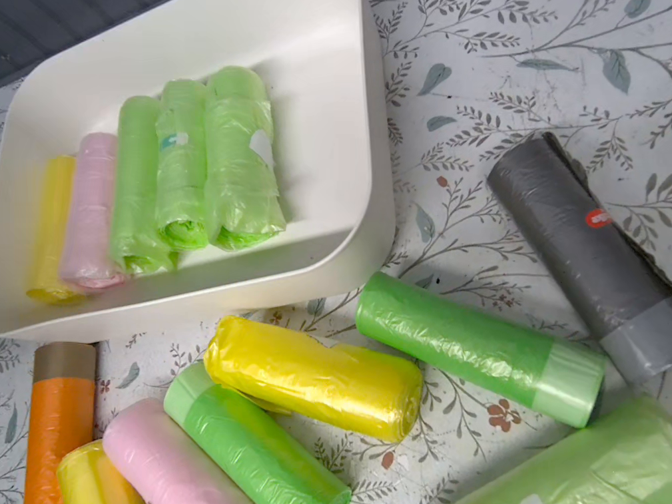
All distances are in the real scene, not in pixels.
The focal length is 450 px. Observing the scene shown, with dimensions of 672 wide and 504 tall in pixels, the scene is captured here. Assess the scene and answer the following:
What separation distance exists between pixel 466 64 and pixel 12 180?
41.7 centimetres

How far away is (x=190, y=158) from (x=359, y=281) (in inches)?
6.97

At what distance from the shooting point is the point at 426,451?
10.94 inches

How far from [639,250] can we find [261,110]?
296 mm

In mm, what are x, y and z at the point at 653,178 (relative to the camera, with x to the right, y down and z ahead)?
(205, -44, 275)

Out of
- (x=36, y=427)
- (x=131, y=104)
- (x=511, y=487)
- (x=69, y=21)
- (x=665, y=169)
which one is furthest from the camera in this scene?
(x=69, y=21)

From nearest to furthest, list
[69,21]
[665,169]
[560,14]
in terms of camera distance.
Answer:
1. [665,169]
2. [560,14]
3. [69,21]

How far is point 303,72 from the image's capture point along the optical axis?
0.43m

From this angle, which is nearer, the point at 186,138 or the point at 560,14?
the point at 560,14

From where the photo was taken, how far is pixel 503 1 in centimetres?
36.9

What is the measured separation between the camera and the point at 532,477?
0.21 metres

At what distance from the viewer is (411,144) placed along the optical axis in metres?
0.36

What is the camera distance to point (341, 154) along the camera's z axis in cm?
38.2

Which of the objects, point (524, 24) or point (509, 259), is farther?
point (524, 24)

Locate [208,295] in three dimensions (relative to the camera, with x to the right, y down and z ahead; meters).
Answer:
(-0.082, 0.028, 0.304)

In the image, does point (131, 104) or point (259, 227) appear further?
point (131, 104)

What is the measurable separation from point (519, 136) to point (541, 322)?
13.0 centimetres

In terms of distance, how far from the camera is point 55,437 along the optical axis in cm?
36.8

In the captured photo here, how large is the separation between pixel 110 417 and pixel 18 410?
0.389 ft

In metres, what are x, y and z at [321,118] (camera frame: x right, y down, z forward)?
(-0.010, -0.107, 0.404)

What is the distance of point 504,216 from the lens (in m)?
0.31

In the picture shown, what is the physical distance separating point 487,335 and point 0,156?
455 mm

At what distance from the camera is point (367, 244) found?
28.1cm
